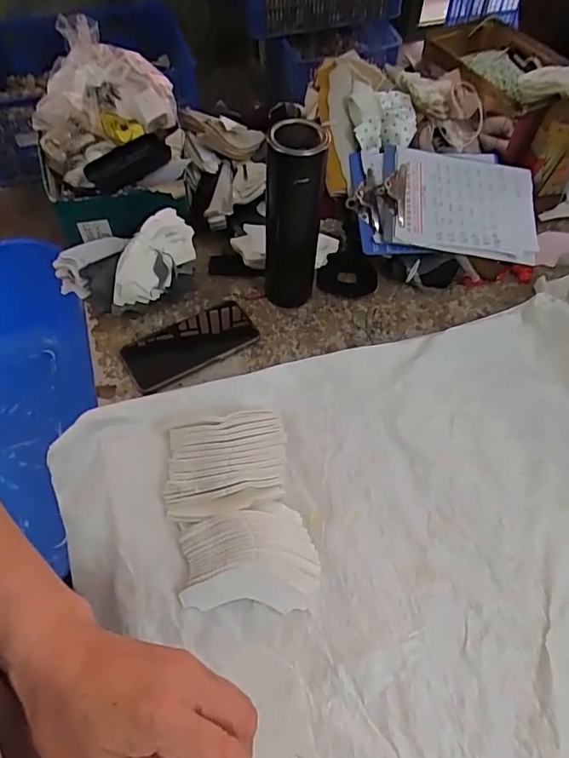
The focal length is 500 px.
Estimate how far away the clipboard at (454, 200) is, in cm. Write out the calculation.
Opposite edges: (351, 188), (533, 203)
Physical span ≈ 25.7 cm
Span in pixels = √((533 - 351)² + (203 - 188)²) = 183 px
Distance = focal length · physical span / span in pixels = 500 · 25.7 / 183 = 70.2 cm
